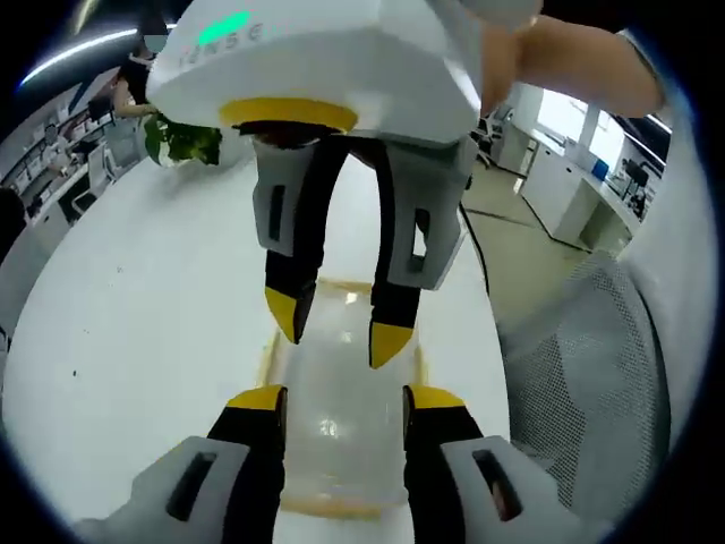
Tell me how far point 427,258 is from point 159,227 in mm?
512

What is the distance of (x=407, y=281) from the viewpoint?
0.103 m

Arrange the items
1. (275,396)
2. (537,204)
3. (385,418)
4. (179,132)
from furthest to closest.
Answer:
(537,204) → (179,132) → (385,418) → (275,396)

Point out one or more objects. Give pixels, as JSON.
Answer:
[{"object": "mesh chair", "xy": [589, 385]}, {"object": "desk", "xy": [136, 329]}, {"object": "bare forearm", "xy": [566, 57]}]

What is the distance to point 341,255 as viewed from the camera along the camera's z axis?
325 mm

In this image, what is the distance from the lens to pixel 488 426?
18.2 cm

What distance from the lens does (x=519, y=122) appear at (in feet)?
6.225

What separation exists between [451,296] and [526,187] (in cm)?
281.2

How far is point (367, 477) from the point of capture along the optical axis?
15.4 cm

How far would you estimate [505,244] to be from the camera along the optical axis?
1.655 metres

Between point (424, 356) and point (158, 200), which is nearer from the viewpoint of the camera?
point (424, 356)

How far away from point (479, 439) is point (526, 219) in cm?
260.6

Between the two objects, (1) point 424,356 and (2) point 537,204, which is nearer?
(1) point 424,356

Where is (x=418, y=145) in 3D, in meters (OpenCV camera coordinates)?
(0.022, -0.045, 0.073)

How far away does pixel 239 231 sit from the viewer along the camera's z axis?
1.148ft

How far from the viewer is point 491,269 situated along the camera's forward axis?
1465mm

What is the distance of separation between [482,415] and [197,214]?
0.543 meters

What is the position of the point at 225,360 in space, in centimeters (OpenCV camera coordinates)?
(-13.8, 9.1, 21.6)
